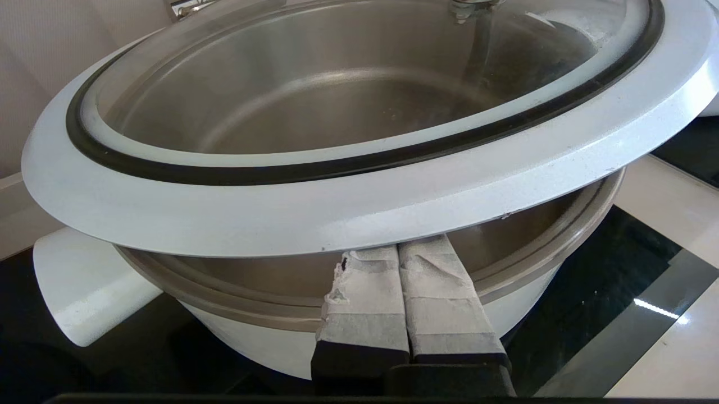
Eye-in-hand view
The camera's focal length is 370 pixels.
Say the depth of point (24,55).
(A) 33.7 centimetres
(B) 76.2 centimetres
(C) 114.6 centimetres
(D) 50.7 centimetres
(A) 33.7 centimetres
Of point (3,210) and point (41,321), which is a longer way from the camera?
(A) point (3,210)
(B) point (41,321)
(A) point (3,210)
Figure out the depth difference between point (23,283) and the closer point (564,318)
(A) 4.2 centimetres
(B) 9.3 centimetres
(A) 4.2 centimetres
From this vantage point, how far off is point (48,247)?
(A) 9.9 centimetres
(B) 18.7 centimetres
(B) 18.7 centimetres
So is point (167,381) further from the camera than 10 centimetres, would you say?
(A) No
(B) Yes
(B) Yes
